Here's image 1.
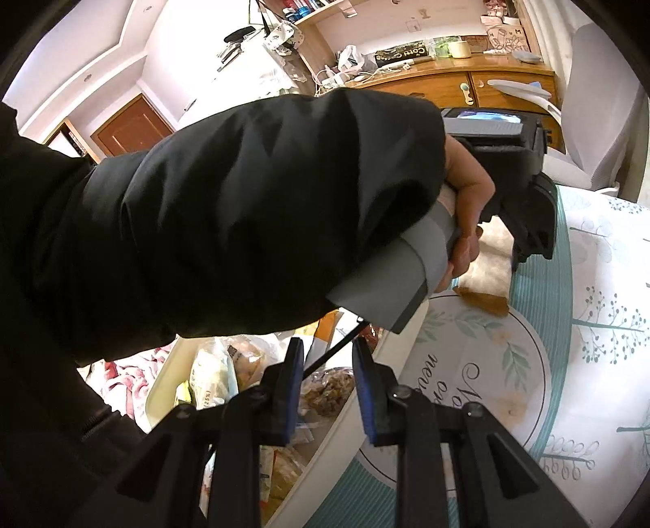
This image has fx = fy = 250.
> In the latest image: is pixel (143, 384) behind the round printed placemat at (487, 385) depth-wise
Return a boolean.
true
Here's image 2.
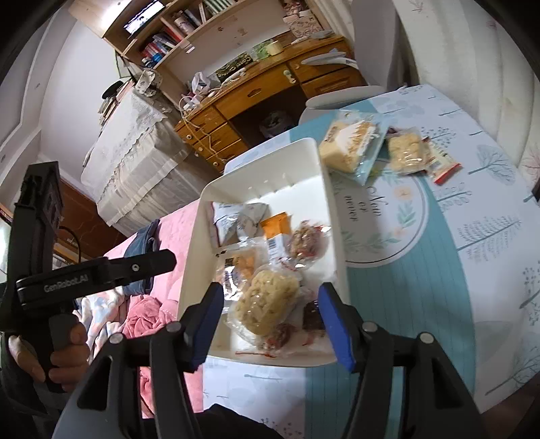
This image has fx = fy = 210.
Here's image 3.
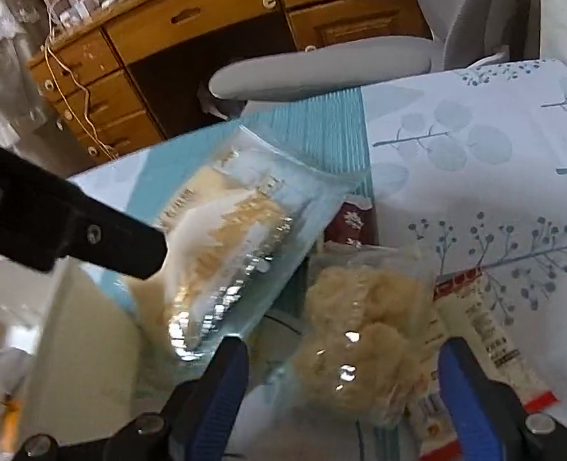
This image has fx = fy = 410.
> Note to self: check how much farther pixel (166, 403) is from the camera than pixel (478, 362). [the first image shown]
2.8 inches
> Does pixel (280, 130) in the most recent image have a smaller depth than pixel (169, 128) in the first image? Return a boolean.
true
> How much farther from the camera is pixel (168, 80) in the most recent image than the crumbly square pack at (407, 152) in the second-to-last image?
40.7 inches
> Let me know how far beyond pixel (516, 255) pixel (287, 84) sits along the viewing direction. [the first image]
33.1 inches
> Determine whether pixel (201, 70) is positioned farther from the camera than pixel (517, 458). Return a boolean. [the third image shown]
true
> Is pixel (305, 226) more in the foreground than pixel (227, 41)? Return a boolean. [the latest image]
true
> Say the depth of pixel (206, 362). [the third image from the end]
10.0 inches
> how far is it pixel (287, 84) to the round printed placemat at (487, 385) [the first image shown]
58.7 inches
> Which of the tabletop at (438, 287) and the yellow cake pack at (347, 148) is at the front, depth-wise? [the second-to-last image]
the tabletop
